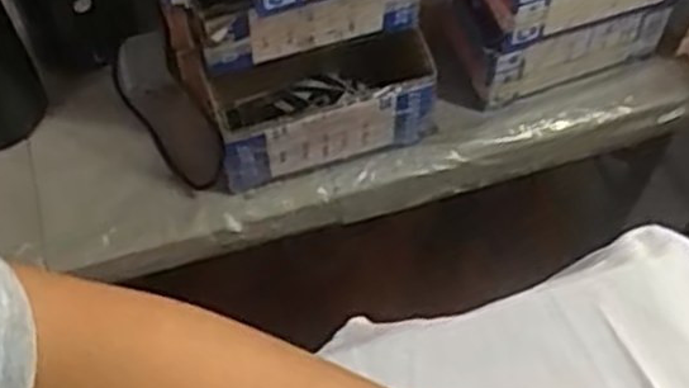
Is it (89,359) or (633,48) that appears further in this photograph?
(633,48)

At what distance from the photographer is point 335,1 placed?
23.23 inches

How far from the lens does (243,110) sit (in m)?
0.714

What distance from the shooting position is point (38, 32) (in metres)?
0.712

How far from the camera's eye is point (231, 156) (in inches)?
24.96

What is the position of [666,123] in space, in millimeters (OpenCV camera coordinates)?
(255, -56, 736)

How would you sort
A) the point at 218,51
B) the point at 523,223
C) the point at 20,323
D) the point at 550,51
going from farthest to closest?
the point at 523,223, the point at 550,51, the point at 218,51, the point at 20,323

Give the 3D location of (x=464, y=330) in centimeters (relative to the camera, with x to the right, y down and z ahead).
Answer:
(6.2, 7.0, 49.1)

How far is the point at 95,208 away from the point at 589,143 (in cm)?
38.2

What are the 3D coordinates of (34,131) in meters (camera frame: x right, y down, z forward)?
(-0.239, -0.049, 0.705)

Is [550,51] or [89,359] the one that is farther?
[550,51]

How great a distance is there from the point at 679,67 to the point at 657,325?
12.23 inches

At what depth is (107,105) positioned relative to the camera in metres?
0.714

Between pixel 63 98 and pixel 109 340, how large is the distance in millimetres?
454

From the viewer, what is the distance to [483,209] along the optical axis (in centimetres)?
108.7

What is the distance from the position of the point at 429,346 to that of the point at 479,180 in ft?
0.835

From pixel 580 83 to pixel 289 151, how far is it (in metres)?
0.244

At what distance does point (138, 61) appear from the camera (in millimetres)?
746

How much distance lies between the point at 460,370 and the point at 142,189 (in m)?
0.311

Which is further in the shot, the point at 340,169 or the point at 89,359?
the point at 340,169

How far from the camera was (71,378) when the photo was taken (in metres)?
0.308

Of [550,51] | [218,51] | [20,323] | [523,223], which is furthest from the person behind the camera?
[523,223]

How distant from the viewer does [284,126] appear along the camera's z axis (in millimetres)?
621
